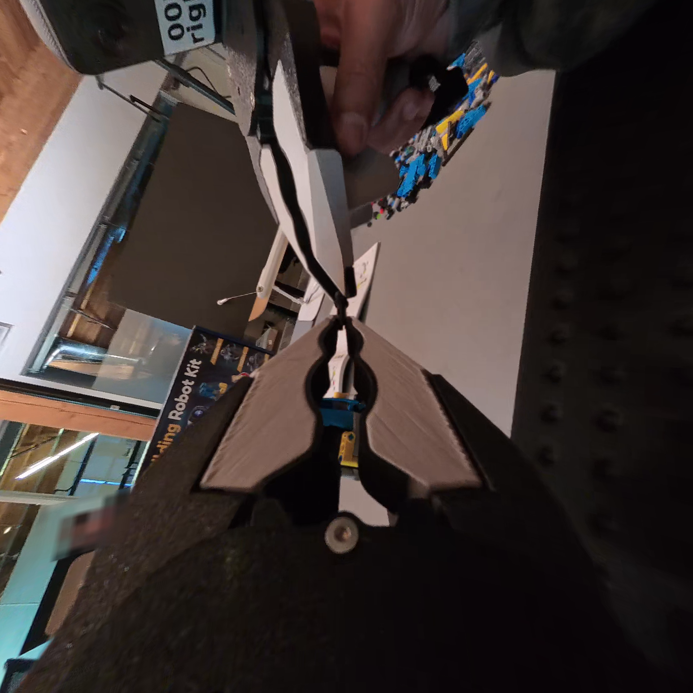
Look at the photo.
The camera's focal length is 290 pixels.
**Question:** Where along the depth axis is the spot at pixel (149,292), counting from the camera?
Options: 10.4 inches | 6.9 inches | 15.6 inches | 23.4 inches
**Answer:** 23.4 inches

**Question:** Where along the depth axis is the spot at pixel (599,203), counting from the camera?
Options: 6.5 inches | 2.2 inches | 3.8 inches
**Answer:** 6.5 inches

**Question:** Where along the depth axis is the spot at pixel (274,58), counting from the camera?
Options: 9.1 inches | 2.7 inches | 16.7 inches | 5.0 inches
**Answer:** 5.0 inches

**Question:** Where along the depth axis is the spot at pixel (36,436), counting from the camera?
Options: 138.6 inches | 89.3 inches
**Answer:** 138.6 inches

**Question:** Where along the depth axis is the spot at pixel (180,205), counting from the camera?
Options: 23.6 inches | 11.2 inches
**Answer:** 23.6 inches

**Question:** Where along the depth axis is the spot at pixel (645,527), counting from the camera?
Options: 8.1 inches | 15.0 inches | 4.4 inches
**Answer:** 4.4 inches

